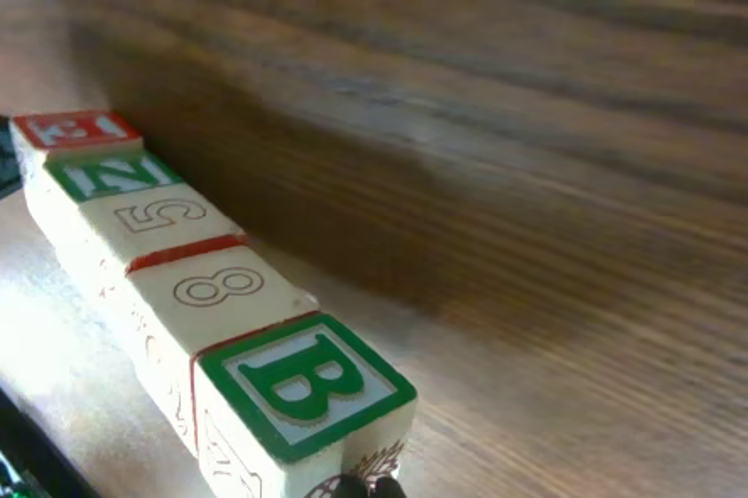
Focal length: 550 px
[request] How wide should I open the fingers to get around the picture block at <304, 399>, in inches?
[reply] about 1.6 in
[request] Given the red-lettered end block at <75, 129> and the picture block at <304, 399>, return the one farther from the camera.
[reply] the red-lettered end block
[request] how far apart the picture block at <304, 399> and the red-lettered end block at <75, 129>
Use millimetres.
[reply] about 124 mm
